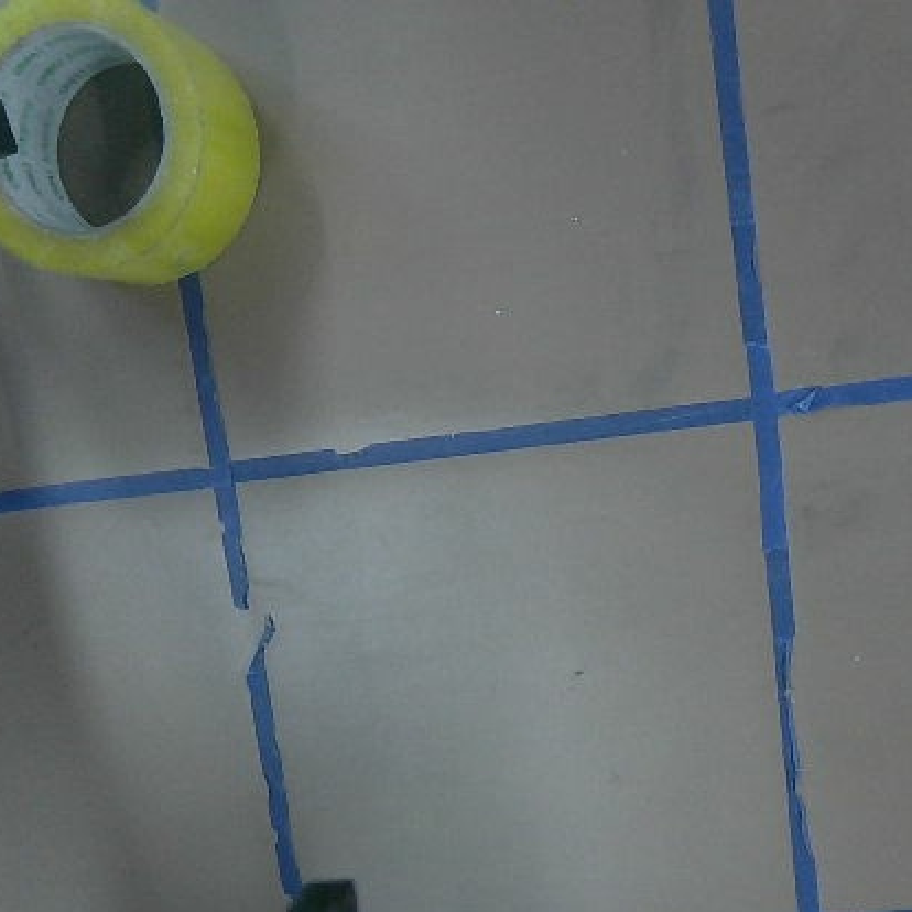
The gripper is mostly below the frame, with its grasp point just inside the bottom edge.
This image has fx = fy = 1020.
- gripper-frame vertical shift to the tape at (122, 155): up by 19.0cm
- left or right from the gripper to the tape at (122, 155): left
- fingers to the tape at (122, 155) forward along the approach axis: 31.5cm
